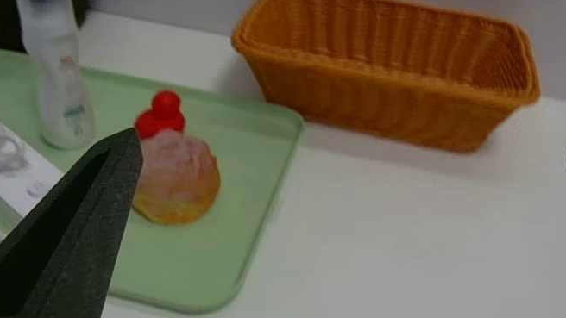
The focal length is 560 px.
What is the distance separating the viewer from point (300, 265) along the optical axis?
16.67 inches

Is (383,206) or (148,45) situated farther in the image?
(148,45)

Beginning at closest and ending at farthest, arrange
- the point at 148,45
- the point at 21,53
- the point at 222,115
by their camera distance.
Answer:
the point at 222,115, the point at 21,53, the point at 148,45

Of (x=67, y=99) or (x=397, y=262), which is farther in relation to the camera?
(x=67, y=99)

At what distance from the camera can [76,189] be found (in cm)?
9.8

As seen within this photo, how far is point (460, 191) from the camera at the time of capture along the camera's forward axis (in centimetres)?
51.0

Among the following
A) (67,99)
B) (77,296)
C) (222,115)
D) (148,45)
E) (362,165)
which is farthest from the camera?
(148,45)

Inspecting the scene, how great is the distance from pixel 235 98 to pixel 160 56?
0.138 meters

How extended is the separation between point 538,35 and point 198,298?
49.1 cm

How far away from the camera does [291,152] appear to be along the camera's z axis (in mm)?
527

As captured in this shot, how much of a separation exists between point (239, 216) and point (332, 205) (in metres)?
0.082

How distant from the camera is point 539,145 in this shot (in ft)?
1.912

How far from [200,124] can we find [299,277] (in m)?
0.210

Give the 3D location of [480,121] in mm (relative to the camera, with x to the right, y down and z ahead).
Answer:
(184, -34, 516)

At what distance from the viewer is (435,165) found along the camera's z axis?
539 mm

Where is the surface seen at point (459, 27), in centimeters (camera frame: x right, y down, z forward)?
(20.0, -14.9, 62.8)

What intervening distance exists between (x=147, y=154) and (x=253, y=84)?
233mm

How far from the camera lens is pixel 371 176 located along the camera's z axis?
1.695 ft

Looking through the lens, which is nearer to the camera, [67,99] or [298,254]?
[298,254]

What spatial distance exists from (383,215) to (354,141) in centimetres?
10.8

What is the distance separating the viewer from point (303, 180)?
504 millimetres

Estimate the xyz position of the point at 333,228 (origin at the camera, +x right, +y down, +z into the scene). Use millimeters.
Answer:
(42, 58, 457)

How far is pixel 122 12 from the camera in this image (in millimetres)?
754
